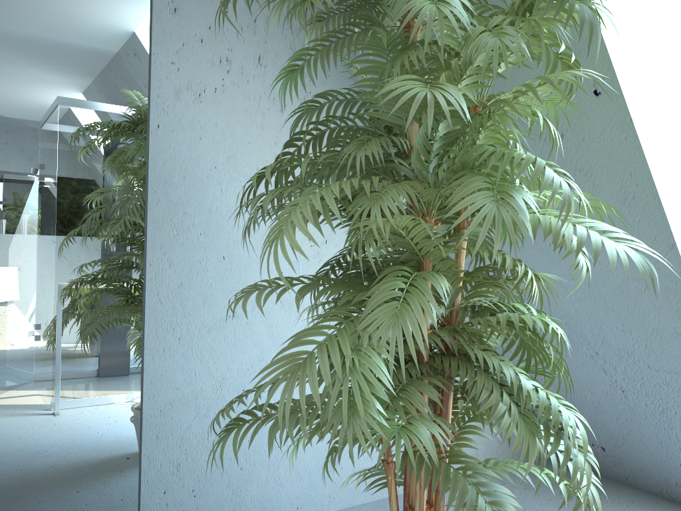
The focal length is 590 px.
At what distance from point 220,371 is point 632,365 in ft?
5.37

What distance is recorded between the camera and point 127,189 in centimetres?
205

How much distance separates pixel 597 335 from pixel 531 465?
1.43 metres

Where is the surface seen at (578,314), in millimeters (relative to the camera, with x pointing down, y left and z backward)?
(242, -979, -2421)

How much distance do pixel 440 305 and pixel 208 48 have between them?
143cm

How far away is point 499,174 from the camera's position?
3.50 ft

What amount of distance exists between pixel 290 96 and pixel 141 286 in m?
0.93

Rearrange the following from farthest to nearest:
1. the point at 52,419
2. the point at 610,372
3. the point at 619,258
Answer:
the point at 610,372
the point at 619,258
the point at 52,419

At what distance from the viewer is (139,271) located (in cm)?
208

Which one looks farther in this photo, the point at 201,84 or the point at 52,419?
the point at 201,84

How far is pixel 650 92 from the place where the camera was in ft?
5.89

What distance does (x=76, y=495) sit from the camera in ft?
6.50

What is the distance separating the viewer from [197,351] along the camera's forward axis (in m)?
2.19

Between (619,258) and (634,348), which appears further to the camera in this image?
(634,348)

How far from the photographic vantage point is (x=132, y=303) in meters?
2.07

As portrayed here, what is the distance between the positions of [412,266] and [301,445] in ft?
4.46

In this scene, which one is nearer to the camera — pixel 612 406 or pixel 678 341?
pixel 678 341

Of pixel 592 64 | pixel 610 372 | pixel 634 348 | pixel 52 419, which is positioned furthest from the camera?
pixel 610 372

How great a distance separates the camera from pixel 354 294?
4.09ft

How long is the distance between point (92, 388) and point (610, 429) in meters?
2.25

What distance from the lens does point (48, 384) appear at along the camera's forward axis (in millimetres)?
1929

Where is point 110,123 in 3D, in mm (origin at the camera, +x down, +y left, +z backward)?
(-452, 787, -2020)

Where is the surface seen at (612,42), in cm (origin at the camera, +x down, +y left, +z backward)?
(-61, -78, -168)
